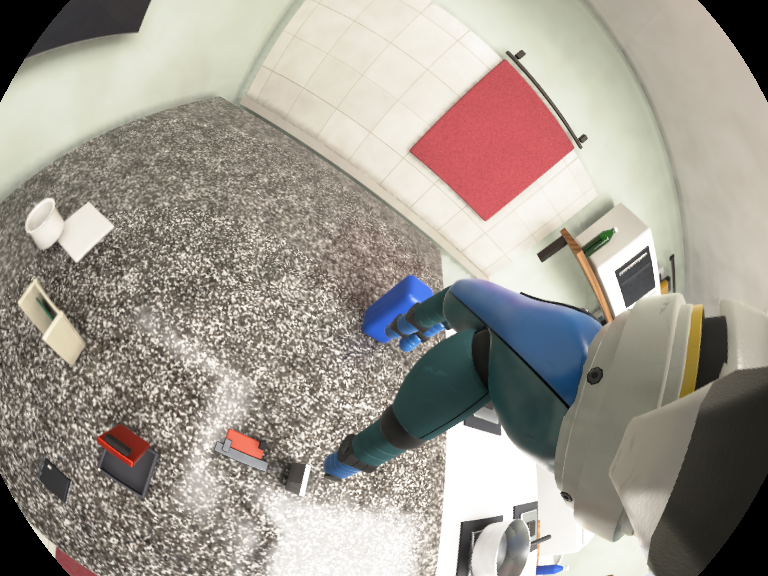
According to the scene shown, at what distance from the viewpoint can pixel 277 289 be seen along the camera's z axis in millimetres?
584

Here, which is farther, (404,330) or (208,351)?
(208,351)

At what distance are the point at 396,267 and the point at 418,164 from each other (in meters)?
0.641

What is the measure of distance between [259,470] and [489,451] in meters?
0.805

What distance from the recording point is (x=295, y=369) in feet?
1.661

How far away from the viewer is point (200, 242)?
0.496 metres

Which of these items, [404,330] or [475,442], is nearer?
[404,330]

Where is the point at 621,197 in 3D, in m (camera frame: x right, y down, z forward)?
(1.558, -0.594, 1.096)

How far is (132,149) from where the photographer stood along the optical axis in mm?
427

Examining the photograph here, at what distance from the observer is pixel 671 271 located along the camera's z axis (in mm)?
1308

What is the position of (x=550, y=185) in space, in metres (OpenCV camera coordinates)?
(0.945, -0.582, 1.165)

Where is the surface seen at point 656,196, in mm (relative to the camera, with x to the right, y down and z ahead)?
(1924, -646, 985)

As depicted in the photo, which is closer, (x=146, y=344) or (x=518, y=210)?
(x=146, y=344)

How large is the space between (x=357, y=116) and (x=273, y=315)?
1080mm

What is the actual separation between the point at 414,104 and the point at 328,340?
3.711ft

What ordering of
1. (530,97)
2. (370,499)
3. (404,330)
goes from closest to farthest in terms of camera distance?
(404,330) → (370,499) → (530,97)

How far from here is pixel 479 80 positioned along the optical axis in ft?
2.838

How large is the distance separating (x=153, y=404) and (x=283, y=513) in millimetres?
297

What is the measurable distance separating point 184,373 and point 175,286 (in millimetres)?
184

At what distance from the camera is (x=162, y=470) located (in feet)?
0.739

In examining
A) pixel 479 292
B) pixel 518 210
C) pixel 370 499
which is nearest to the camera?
pixel 479 292

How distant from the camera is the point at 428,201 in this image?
1373 millimetres

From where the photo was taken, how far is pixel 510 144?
3.429ft
